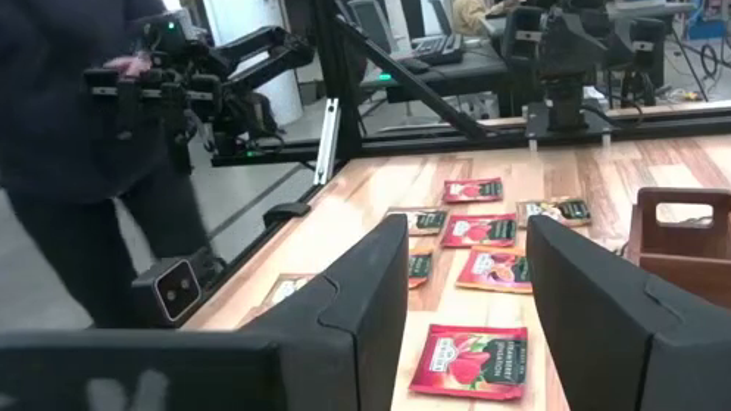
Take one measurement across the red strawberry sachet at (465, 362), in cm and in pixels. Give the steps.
True size ≈ 7.4 cm
Endpoints: (420, 362), (526, 364)
Size in the image = √((526 − 420)² + (364 − 362)²) = 106 px
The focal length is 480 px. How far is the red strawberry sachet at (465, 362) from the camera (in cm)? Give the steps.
Distance from the camera = focal length × true size ÷ size in the image = 480 × 7.4 ÷ 106 = 33.5 cm
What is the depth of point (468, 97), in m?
1.151
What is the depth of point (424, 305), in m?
0.406
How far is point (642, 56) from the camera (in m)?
0.563
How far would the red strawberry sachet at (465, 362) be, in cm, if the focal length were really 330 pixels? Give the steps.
Distance from the camera = focal length × true size ÷ size in the image = 330 × 7.4 ÷ 106 = 23.0 cm
